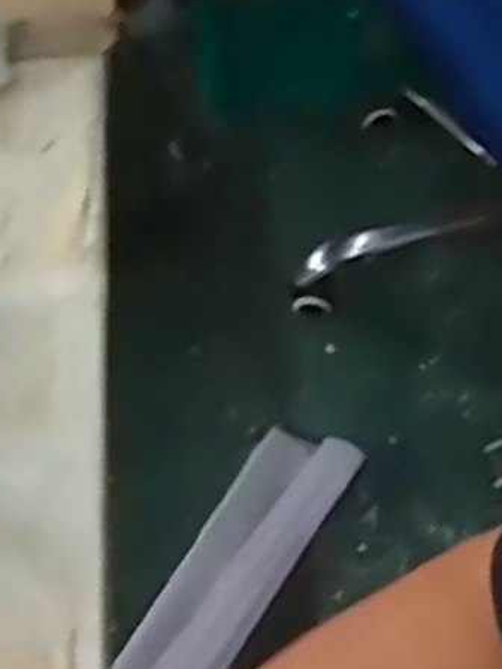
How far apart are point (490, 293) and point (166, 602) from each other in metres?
0.62

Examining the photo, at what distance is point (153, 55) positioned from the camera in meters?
1.39

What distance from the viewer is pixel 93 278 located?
453 millimetres

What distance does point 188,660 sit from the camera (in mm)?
957

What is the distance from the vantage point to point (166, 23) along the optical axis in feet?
4.54

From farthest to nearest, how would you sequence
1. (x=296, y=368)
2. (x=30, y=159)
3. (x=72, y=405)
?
(x=296, y=368), (x=30, y=159), (x=72, y=405)

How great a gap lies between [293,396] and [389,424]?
127 millimetres

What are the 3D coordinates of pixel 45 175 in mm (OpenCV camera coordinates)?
(-104, -80, 474)

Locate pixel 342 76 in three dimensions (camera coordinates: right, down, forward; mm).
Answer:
(137, -386, 1423)

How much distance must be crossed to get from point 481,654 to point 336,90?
1.24 m

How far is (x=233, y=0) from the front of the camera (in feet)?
4.53

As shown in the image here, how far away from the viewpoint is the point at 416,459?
1.21 metres

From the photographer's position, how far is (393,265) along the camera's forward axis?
4.310ft

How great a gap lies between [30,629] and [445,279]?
1021 millimetres

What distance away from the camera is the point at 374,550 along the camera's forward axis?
46.33 inches

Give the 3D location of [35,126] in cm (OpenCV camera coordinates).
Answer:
(-11.2, -10.8, 48.6)

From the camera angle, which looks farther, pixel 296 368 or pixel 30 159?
pixel 296 368

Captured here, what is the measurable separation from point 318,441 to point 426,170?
48.4 cm

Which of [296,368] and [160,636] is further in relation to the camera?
[296,368]

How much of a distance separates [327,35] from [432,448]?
2.029 feet

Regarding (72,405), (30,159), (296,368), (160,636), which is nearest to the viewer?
(72,405)

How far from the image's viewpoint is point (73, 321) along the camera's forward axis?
443 millimetres
